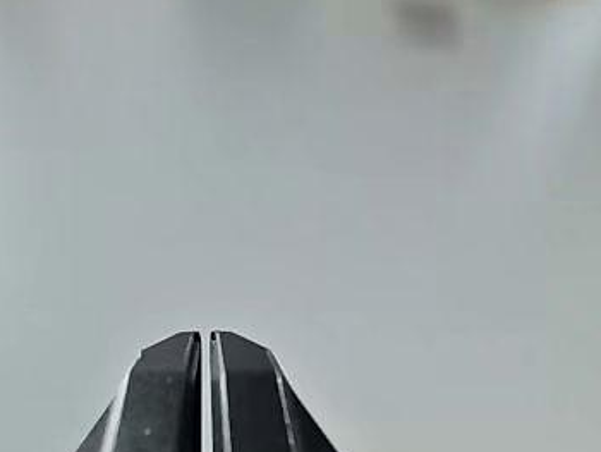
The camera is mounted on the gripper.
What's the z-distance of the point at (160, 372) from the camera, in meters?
Approx. 0.071 m.

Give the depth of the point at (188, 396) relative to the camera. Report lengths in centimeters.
Approx. 6.8 cm.

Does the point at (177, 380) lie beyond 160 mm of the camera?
No.

